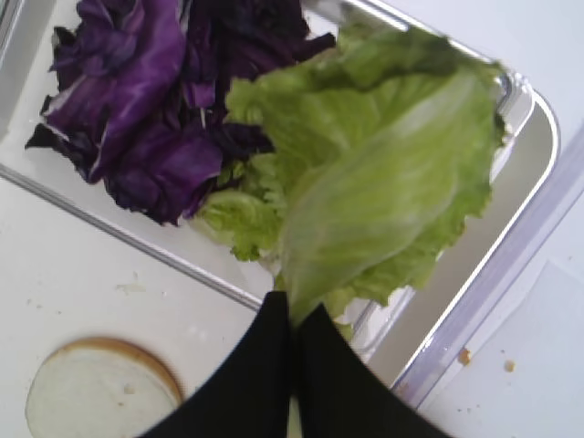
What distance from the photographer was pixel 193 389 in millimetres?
261

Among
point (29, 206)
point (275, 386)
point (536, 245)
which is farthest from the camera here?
point (29, 206)

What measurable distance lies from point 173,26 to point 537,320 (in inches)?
8.93

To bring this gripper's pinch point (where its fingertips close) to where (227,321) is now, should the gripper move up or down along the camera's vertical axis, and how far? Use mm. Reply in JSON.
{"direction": "down", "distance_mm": 32}

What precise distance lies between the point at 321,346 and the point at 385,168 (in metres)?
0.04

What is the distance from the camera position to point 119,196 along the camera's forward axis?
20.3 cm

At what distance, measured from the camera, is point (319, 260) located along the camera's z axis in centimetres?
9.9

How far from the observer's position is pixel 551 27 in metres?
0.20

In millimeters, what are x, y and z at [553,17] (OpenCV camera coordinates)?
(117, -85, 203)

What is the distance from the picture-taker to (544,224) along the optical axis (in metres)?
0.22

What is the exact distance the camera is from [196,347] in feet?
0.84

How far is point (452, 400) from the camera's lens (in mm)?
249

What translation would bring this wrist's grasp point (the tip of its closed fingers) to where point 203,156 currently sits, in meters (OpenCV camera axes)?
(-0.041, -0.055, 0.082)

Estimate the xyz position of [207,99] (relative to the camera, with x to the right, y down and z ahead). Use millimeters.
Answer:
(-40, -48, 203)

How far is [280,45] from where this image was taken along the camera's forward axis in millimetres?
205

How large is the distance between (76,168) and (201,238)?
0.07 meters

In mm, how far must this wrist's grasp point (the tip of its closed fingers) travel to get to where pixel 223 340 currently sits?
146

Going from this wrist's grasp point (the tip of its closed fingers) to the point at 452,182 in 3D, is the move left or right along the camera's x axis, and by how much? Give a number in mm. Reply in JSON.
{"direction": "right", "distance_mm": 34}

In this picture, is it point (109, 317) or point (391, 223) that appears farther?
point (109, 317)

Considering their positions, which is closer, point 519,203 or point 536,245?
point 519,203

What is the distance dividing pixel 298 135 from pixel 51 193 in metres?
0.19

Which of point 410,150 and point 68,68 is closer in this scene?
point 410,150

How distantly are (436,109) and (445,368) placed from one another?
19.6 centimetres

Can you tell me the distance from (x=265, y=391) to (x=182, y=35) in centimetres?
16.0

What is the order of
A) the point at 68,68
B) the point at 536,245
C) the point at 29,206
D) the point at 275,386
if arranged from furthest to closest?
the point at 29,206 > the point at 536,245 > the point at 68,68 > the point at 275,386

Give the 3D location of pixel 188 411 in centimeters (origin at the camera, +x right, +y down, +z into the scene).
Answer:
(-1.6, 3.1, 6.7)

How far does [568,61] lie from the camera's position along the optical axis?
20.7 centimetres
